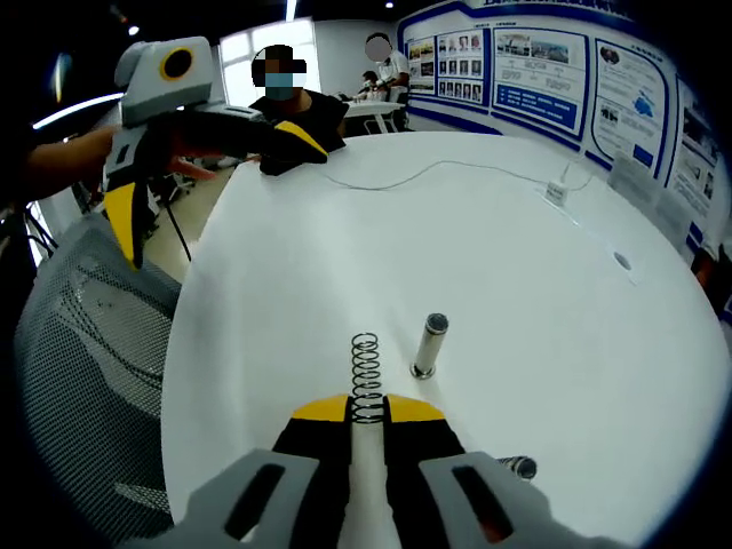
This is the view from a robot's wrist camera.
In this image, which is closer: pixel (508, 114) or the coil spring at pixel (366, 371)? The coil spring at pixel (366, 371) is the nearer one.
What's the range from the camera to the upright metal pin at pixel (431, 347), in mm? About 121 millimeters from the camera.
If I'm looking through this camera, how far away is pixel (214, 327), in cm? Depth: 18.5 centimeters.
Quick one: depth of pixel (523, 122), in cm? Maybe 165.2 centimeters.
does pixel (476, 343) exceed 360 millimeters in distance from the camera nope
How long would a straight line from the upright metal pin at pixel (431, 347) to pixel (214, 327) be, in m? Straight line: 0.186 meters.
